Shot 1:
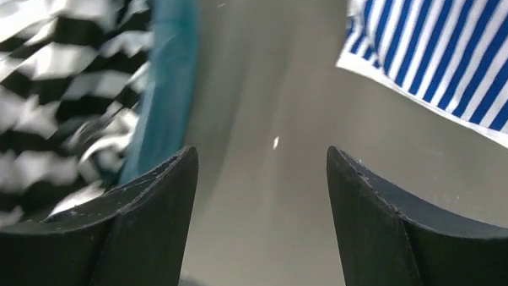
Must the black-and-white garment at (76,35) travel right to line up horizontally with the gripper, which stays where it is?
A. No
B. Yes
B. Yes
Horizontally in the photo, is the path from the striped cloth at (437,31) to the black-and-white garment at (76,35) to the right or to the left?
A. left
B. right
A. left
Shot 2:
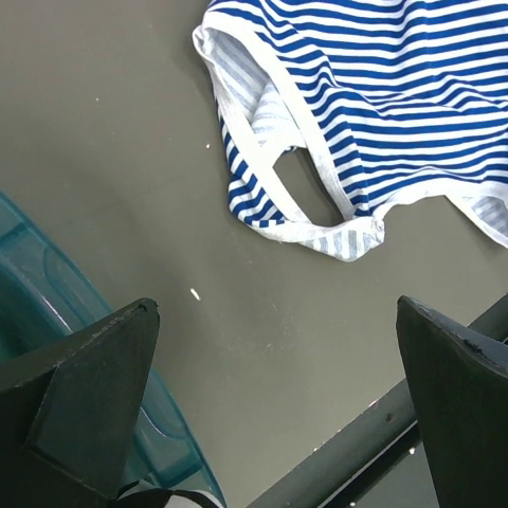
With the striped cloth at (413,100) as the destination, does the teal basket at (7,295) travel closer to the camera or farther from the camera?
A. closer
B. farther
B. farther
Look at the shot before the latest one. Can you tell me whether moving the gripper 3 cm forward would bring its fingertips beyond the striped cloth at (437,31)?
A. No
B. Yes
A. No
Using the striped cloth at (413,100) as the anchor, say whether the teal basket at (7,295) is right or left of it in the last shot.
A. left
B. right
A. left
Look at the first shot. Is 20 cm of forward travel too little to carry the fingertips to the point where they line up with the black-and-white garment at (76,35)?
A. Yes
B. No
B. No
